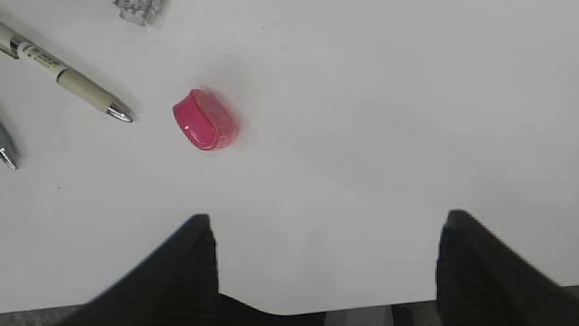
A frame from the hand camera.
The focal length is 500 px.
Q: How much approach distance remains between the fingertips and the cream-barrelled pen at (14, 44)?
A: Still 23.3cm.
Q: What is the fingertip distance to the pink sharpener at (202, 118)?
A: It's 19.3cm.
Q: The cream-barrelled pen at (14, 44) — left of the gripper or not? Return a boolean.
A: true
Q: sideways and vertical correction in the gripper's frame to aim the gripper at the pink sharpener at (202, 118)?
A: Go 6.9cm left and 4.8cm down.
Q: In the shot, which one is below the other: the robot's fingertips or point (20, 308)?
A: Point (20, 308) appears below the robot's fingertips in the shot.
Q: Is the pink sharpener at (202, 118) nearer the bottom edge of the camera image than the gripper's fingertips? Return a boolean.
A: False.
